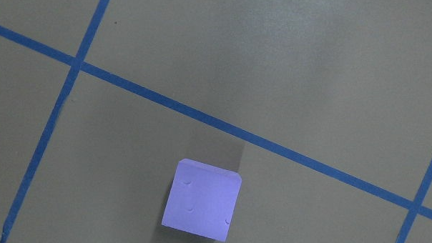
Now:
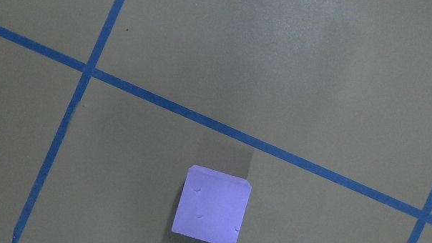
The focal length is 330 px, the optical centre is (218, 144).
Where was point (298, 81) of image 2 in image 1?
[289, 74]
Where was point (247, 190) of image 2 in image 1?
[237, 183]
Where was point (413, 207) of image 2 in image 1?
[404, 199]
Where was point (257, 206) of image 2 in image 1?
[248, 200]
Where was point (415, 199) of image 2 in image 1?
[407, 191]
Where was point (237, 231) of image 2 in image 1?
[228, 224]
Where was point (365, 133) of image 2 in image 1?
[356, 125]
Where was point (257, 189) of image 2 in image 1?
[248, 182]
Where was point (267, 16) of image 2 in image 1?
[257, 8]
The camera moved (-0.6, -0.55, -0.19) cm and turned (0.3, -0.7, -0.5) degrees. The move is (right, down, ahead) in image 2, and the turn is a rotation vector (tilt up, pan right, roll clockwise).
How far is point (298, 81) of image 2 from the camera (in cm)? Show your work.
In image 1: (289, 74)
Lens distortion: small
Without the rotation = (289, 74) rotated by (-0.3, 0.7, 0.5) degrees = (294, 76)
Disparity in y = 76 - 81 = -5 px, too small to triangulate
Depth by eye ≈ 38.0 cm
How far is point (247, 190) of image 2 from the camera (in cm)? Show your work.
In image 1: (237, 183)
Lens distortion: small
Without the rotation = (237, 183) rotated by (-0.3, 0.7, 0.5) degrees = (241, 185)
Disparity in x = 241 - 247 = -6 px, too small to triangulate
Depth by eye ≈ 31.6 cm
